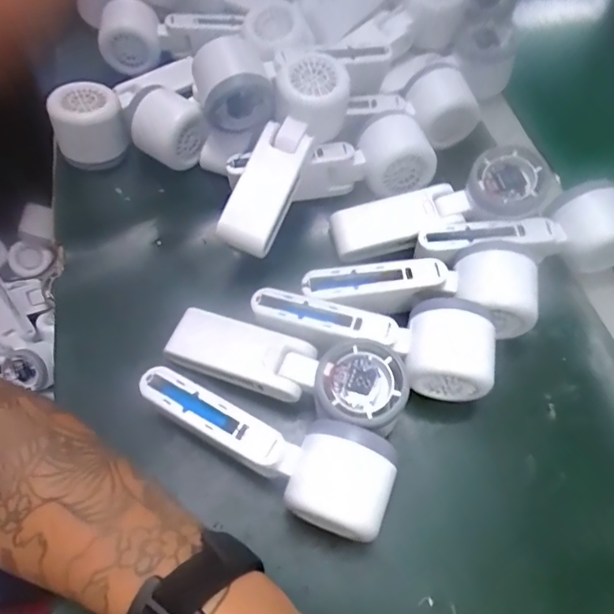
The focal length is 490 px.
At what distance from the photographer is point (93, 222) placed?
412mm

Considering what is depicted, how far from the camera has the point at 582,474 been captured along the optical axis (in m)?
0.328

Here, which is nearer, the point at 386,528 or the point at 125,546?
the point at 125,546

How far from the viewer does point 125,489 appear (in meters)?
0.254

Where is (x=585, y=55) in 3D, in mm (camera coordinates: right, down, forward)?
(612, -553, 1087)

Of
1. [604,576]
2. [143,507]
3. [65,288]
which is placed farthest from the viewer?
[65,288]

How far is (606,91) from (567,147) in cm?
13.6

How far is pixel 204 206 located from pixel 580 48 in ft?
3.502

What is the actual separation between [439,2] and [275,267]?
0.292 meters

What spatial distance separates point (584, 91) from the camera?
112.4 centimetres

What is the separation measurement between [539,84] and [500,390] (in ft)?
3.340

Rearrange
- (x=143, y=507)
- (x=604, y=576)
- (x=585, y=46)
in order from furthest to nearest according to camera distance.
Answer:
1. (x=585, y=46)
2. (x=604, y=576)
3. (x=143, y=507)

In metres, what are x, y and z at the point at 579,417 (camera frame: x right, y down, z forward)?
(0.190, 0.077, 0.345)

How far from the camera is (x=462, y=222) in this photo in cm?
37.9

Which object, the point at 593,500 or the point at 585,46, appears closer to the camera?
the point at 593,500

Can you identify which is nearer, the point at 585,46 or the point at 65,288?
the point at 65,288

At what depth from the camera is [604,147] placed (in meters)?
1.176

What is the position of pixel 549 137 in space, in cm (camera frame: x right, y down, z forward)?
(57.5, -40.1, 117.0)

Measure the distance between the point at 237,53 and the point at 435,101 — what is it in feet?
0.590

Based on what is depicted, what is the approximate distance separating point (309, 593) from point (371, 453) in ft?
0.318

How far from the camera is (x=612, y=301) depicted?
15.10 inches

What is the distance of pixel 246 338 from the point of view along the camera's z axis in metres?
0.339

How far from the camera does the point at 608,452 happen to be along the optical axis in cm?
33.1
